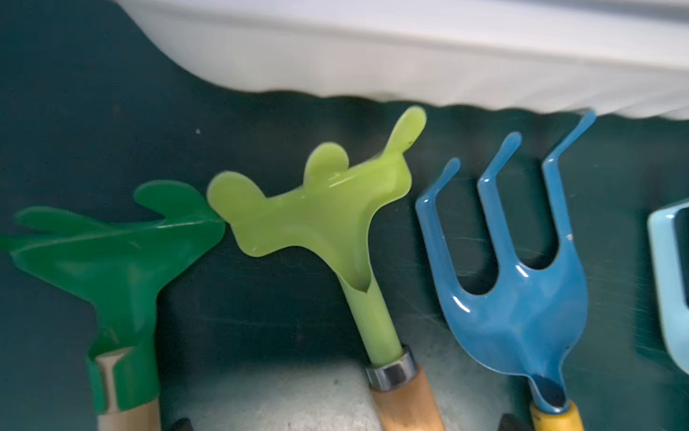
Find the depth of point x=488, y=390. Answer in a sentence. Its depth is about 0.136 metres.
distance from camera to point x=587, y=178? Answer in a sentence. I'd say 0.144 metres.
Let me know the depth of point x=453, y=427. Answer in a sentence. Point x=453, y=427 sits about 0.133 metres away.
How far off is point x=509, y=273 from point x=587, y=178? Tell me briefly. roughly 0.058 metres
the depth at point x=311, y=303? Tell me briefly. Depth: 0.126 metres.
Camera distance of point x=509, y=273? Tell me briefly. Looks like 0.133 metres.
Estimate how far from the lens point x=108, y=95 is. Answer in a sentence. The camera is 0.118 metres from point x=108, y=95.
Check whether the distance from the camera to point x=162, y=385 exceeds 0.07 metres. yes
